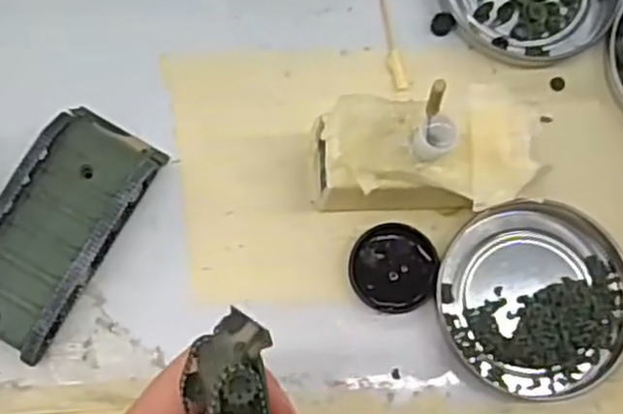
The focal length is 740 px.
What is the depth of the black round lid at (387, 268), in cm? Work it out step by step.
Edge pixels: (393, 223), (393, 315)
Actual size ~ 3.7 cm
Size in pixels = 315 - 223 = 92 px
Distance from the camera = focal length * actual size / size in pixels = 740 * 3.7 / 92 = 29.8 cm
